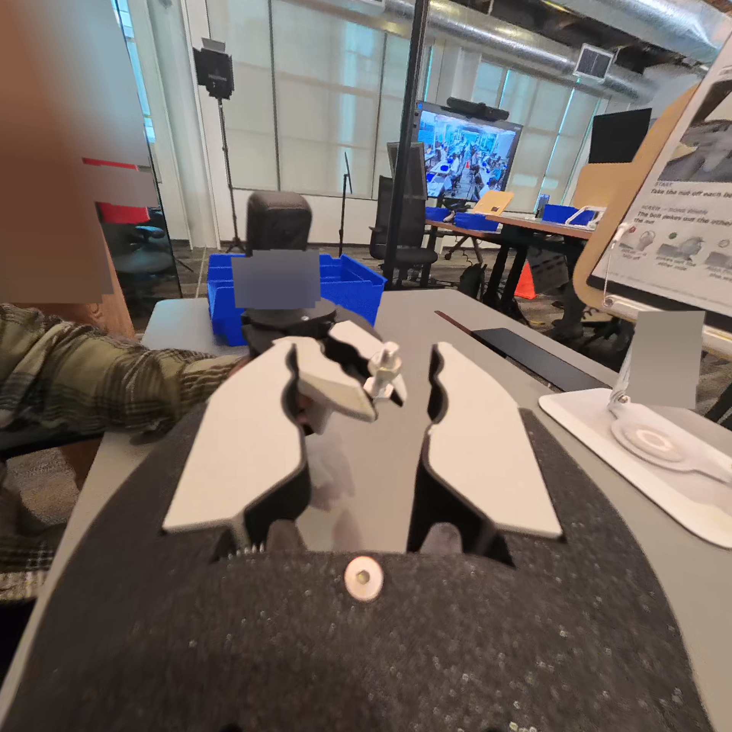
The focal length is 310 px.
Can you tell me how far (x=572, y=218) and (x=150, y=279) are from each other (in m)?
2.837

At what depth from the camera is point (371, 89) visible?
433.0cm

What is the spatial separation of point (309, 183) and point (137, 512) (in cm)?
540.5

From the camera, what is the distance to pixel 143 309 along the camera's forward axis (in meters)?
2.192

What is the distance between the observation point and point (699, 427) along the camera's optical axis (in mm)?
428

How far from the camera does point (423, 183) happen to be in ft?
6.047

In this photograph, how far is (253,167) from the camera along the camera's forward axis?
4.277 m

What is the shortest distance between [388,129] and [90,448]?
555.6cm

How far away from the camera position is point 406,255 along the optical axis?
263.2 centimetres

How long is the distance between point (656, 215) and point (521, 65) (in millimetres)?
6477

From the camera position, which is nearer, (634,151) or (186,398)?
(186,398)

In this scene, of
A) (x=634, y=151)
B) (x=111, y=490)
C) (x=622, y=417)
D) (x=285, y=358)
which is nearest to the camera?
(x=285, y=358)

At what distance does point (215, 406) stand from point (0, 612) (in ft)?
1.045

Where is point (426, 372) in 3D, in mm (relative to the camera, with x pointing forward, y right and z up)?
(490, 97, -10)

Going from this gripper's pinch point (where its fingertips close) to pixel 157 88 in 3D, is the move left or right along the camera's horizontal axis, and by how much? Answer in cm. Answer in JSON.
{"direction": "left", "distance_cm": 230.5}

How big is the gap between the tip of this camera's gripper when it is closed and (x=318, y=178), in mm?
5357

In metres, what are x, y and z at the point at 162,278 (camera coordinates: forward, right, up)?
(2.341, -1.548, 0.670)

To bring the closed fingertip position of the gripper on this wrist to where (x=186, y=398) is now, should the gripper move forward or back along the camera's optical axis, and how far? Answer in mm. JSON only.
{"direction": "forward", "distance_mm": 157}

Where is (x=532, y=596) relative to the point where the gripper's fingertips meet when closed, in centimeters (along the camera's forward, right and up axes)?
(-9.6, 2.6, -4.5)

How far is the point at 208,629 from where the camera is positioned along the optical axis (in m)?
0.043

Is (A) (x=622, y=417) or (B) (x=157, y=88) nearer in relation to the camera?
(A) (x=622, y=417)

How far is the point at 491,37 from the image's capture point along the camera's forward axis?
13.054ft

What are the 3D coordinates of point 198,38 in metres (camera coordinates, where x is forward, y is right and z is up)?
(3.487, -1.898, 3.716)

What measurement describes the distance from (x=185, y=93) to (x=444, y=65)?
3.547 metres

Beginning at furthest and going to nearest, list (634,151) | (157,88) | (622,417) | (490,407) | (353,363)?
(157,88)
(634,151)
(622,417)
(353,363)
(490,407)

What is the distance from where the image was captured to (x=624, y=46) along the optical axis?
4.272 metres

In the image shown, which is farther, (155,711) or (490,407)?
(490,407)
